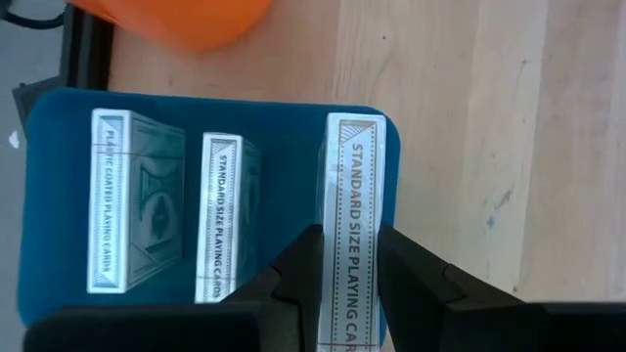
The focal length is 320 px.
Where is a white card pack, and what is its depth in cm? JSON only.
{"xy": [352, 185], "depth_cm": 9.7}
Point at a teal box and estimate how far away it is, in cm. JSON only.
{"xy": [59, 196], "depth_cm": 15.7}
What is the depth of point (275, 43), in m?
0.217
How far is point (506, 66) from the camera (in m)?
0.213
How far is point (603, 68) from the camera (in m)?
0.211
